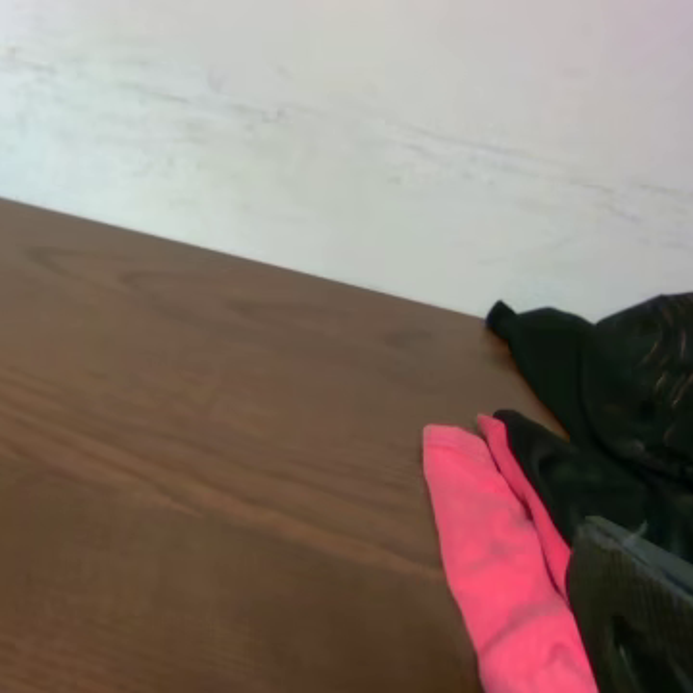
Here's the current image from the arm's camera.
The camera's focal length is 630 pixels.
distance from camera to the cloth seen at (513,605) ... 0.30 meters
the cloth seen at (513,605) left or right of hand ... right
